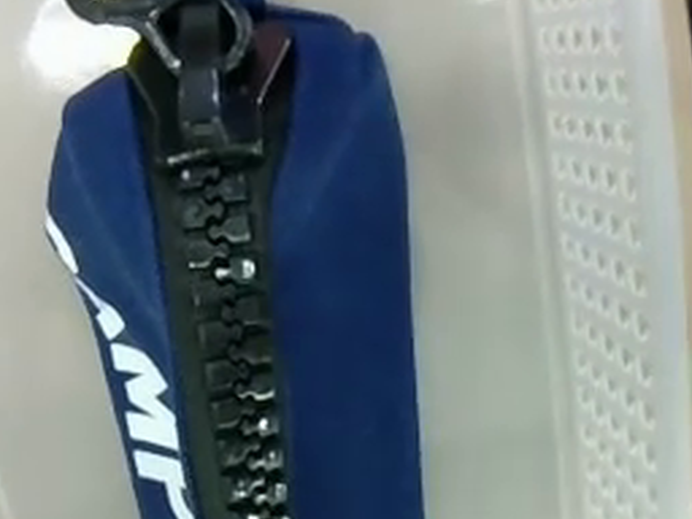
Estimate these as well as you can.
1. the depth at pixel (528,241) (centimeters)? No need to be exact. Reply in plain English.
The distance between the lens and pixel (528,241) is 29 cm.
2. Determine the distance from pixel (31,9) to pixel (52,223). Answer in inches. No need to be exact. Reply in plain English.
Between pixel (31,9) and pixel (52,223), the distance is 3 in.
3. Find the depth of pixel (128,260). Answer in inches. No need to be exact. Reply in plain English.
Pixel (128,260) sits 8 in from the camera.
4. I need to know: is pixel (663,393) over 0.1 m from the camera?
yes
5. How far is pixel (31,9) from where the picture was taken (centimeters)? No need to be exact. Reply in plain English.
Pixel (31,9) appears at a camera distance of 27 cm.
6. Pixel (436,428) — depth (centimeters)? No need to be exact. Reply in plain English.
The camera sees pixel (436,428) at a depth of 30 cm.
